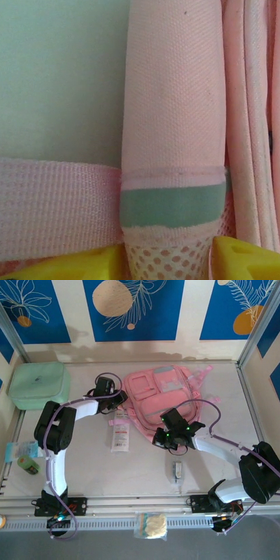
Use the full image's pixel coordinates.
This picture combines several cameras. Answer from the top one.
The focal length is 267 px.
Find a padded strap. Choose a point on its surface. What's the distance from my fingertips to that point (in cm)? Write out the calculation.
Where the fingertips would meet: pixel (168, 248), depth ≈ 9.3 cm
Padded strap: pixel (173, 111), depth ≈ 7.5 cm
Forward = object depth - fingertip depth = 7.5 - 9.3 = -1.8 cm
Right of the fingertips ≈ 0.1 cm
Down from the fingertips ≈ -4.6 cm
Distance = √(forward² + right² + down²) = √((-1.8)² + 0.1² + (-4.6)²) = 4.9 cm
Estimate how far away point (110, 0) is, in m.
0.114
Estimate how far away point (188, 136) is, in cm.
7.5
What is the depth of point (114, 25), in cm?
11.5
